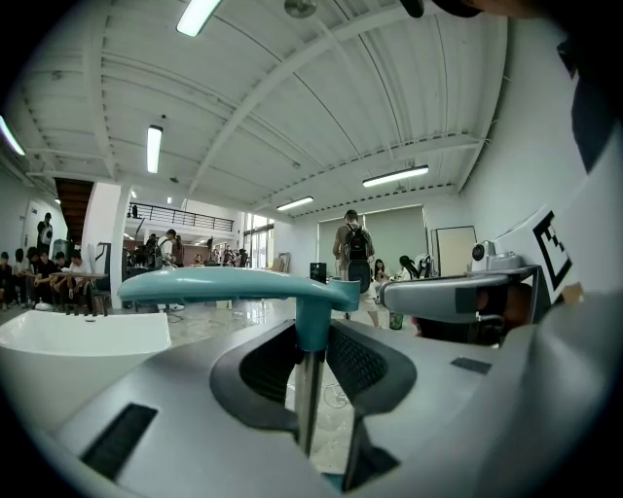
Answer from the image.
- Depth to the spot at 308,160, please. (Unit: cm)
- approx. 249.9 centimetres
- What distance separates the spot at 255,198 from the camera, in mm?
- approx. 4050 millimetres
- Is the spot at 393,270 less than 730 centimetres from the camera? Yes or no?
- yes
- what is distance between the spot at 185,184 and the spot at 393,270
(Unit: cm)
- approx. 593.6 centimetres
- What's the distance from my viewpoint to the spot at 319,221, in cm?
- approx. 526.5 centimetres
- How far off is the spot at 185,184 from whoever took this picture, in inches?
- approx. 107.9 inches
